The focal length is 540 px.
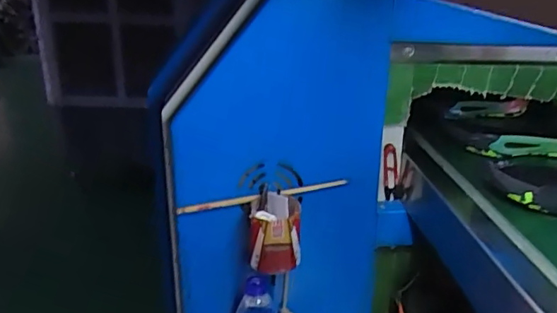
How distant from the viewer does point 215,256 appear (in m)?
0.797

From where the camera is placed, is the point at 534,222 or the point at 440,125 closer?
the point at 534,222

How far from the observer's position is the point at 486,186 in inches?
25.38

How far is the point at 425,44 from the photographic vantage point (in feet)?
2.297

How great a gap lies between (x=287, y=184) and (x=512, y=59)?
36.8 cm

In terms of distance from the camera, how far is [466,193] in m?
0.664

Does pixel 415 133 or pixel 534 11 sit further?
pixel 415 133

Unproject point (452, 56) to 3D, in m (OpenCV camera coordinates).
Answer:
(0.249, -0.143, 0.739)

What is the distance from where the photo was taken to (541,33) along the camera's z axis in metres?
0.690

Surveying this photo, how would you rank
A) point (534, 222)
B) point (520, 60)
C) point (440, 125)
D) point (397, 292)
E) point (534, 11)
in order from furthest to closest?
point (397, 292) > point (440, 125) > point (520, 60) > point (534, 11) > point (534, 222)

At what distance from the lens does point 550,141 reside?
0.759 m

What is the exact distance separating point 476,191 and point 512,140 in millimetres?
155

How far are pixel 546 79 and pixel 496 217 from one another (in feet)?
0.955

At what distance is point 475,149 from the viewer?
78.2 cm

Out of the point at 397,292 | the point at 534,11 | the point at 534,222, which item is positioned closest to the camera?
the point at 534,222

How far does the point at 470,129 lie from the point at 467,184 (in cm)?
15.3

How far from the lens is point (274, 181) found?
74.5 cm

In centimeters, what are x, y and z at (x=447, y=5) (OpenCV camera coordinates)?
(19.5, -17.5, 59.8)

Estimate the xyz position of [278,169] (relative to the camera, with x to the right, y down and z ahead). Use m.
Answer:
(0.002, 0.018, 0.751)

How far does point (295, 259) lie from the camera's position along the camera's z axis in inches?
28.03

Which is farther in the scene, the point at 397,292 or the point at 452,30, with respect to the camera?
the point at 397,292

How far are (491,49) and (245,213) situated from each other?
0.411 metres

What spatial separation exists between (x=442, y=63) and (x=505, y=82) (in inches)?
4.63
